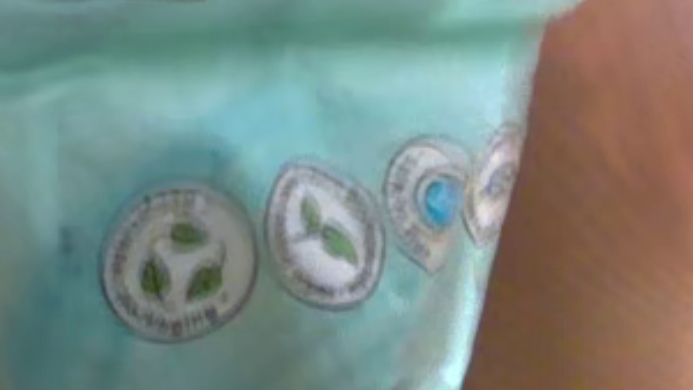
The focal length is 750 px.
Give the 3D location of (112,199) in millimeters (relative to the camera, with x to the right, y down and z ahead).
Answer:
(-25, 0, 76)

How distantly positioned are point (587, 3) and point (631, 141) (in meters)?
0.044

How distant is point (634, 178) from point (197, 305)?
151mm

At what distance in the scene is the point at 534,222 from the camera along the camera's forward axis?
168mm

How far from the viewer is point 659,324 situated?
23.5 centimetres

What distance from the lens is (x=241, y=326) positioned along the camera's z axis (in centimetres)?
7.9

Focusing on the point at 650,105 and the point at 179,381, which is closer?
the point at 179,381

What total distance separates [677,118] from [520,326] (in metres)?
0.077

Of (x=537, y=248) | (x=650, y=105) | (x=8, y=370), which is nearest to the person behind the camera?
(x=8, y=370)

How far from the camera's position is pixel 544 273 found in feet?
0.579

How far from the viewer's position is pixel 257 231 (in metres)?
0.082

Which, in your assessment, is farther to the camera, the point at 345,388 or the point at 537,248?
the point at 537,248

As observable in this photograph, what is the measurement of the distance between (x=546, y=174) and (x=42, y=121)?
0.118 metres

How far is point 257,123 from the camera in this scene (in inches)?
3.43

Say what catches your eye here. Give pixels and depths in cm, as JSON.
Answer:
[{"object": "green packet", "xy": [185, 236], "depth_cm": 7.8}]

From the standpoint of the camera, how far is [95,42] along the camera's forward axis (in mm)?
78

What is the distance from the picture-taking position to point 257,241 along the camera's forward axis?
0.269 feet

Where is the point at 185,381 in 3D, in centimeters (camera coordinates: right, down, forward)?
(-1.7, 1.9, 7.5)
